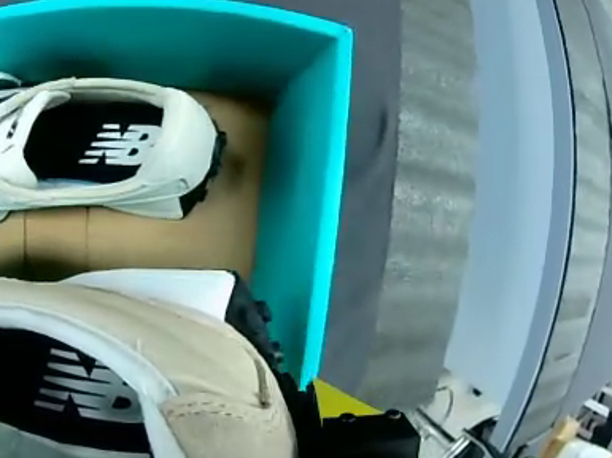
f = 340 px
camera to the point at (272, 212) distance pls 238 millimetres
What depth would a depth sensor at the camera report for the white shoe located at (67, 151)? 187 millimetres
Let me know the depth of the point at (237, 202). 273 millimetres
Is it the point at (390, 158) or the point at (245, 349) that's closer to the camera? the point at (245, 349)
Which is further off, the point at (153, 345) or the point at (563, 139)? the point at (563, 139)
Please compute the straight-line distance between the point at (563, 139) and the white shoe located at (67, 151). 741 millimetres
